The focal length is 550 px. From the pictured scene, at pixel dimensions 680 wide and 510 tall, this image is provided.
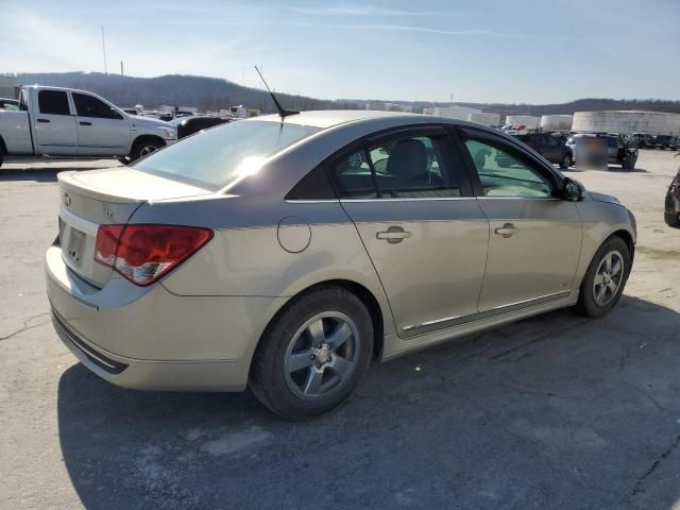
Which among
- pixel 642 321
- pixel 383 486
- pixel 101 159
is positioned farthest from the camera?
pixel 101 159

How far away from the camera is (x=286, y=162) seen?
2.87 metres

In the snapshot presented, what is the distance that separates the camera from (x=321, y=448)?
278 cm

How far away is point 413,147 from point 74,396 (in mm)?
2471

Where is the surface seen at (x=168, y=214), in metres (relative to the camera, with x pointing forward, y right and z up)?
(2.49, -0.77, 0.18)

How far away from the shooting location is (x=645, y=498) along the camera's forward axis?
2494 mm

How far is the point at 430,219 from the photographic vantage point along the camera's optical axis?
10.6 feet

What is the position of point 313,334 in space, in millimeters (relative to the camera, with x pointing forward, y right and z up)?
(2895, -136, -415)

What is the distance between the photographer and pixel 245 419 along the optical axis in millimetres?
3018

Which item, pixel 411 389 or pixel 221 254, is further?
pixel 411 389

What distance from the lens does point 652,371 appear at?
12.6 feet

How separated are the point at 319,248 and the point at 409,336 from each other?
36.4 inches

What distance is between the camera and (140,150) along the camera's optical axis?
15.0m

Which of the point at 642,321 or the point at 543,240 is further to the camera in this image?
the point at 642,321

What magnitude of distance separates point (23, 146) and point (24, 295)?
33.8ft

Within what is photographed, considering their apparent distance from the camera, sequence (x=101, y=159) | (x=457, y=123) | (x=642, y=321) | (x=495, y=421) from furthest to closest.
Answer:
1. (x=101, y=159)
2. (x=642, y=321)
3. (x=457, y=123)
4. (x=495, y=421)

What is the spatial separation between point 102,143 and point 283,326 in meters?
13.2

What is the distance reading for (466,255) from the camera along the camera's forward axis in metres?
3.44

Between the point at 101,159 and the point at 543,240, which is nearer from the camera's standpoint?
the point at 543,240

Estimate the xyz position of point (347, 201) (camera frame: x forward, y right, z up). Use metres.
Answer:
(2.96, 0.04, 0.29)

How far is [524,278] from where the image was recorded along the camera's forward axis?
3.88 metres

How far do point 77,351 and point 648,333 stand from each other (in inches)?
167

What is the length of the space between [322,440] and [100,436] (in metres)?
1.12
